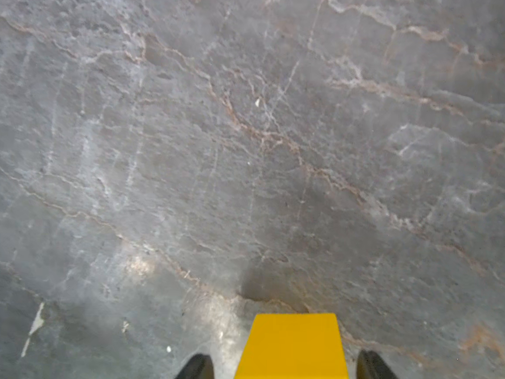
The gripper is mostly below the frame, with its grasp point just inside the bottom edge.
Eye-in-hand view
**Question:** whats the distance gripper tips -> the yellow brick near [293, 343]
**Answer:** I'd put it at 0.3 in.

